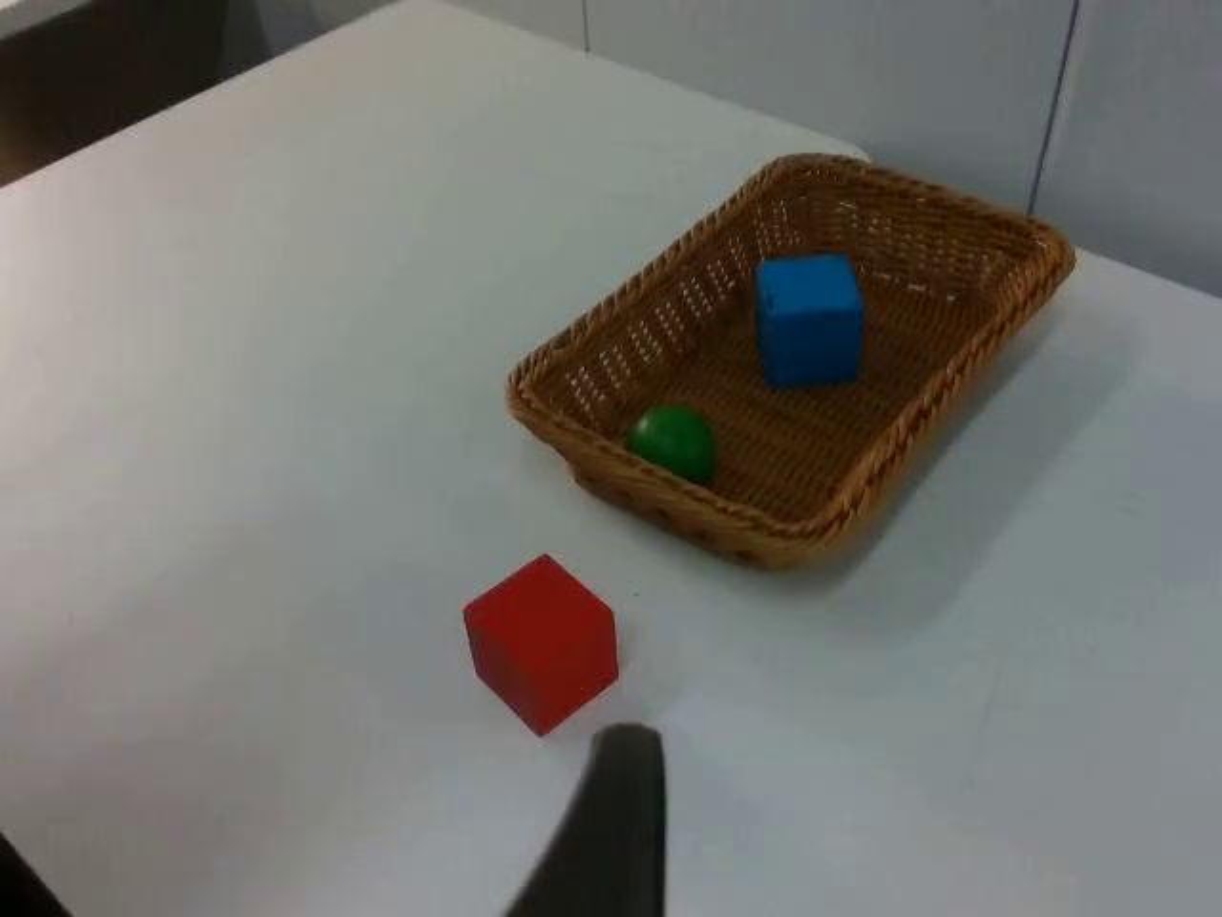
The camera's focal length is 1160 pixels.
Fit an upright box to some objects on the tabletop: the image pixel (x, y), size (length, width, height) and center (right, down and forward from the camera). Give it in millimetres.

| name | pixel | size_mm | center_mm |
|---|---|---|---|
| red cube | [539, 639] | [50, 50, 47] | [-30, 86, 509] |

